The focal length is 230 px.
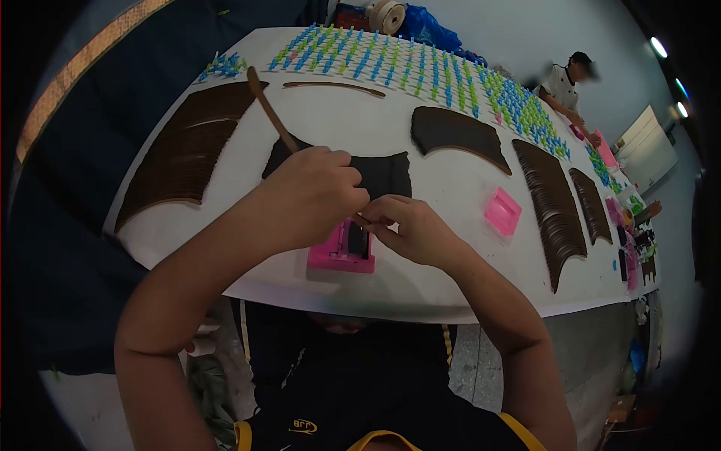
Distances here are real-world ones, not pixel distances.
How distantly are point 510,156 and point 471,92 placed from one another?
1.011 ft

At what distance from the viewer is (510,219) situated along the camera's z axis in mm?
481

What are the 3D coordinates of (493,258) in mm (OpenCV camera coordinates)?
(295, 66, 441)

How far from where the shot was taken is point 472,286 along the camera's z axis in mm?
291

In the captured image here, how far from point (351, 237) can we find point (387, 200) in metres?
0.106

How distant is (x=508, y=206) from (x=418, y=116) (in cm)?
33.9

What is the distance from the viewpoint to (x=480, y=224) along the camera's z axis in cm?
46.8

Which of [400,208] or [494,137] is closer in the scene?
[400,208]

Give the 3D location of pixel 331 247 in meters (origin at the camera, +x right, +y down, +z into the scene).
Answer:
(-0.045, 0.031, 0.367)

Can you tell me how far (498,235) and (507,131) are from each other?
0.435 meters

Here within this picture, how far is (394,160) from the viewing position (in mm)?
495

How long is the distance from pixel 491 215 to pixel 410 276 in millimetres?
257

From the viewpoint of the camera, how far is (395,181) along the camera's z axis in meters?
0.475

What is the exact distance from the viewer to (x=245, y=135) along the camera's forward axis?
470 mm

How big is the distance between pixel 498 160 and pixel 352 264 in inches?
20.13

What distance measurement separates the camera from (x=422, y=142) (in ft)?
1.720

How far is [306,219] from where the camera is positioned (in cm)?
19.2

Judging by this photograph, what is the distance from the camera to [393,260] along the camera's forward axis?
0.414 metres

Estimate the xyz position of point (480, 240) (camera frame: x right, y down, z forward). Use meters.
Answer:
(0.264, 0.028, 0.453)
